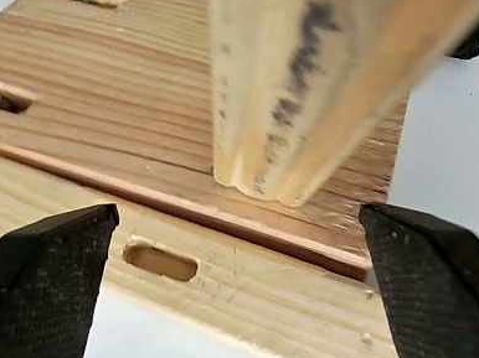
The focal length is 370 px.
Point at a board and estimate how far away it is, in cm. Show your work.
Position in the image: (317, 320)
Opposite edges: (176, 319), (214, 231)
Apparent size = sqrt((214 - 176)**2 + (319 - 231)**2) = 96 px
Real size ~ 3.5 cm
Distance = focal length * real size / apparent size = 370 * 3.5 / 96 = 13.5 cm
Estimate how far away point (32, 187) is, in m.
0.165
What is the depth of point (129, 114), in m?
0.173
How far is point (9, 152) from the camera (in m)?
0.172
